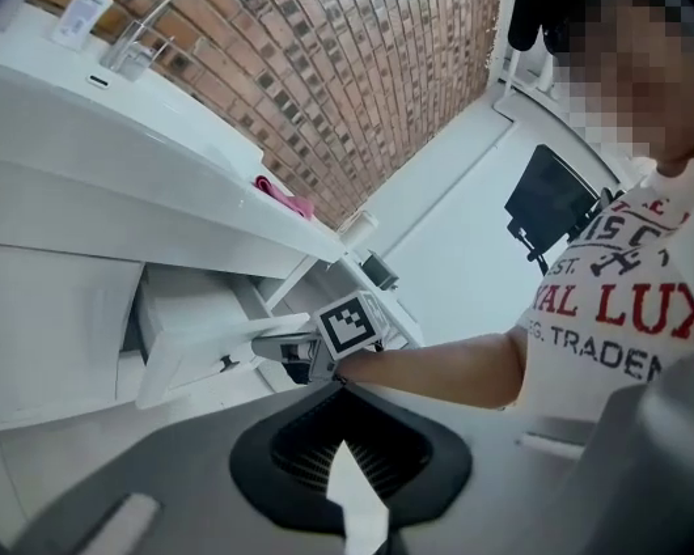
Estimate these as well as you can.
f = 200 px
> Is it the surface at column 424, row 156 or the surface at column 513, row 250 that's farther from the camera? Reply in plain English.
Comparing the surface at column 424, row 156 with the surface at column 513, row 250, the object at greater depth is the surface at column 424, row 156.
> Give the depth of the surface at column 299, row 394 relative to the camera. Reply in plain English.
The distance between the lens and the surface at column 299, row 394 is 0.08 m.
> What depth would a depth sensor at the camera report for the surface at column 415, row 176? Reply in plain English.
The camera sees the surface at column 415, row 176 at a depth of 1.49 m.
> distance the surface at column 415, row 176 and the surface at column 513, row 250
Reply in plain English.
The real-world distance between the surface at column 415, row 176 and the surface at column 513, row 250 is approximately 0.98 m.
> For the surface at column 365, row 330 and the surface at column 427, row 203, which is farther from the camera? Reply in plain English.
Of the two, the surface at column 365, row 330 and the surface at column 427, row 203, the farther is the surface at column 427, row 203.
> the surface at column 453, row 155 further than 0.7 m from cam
Yep
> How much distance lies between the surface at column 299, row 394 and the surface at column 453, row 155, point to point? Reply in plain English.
Going straight from the surface at column 299, row 394 to the surface at column 453, row 155 covers 1.98 m.
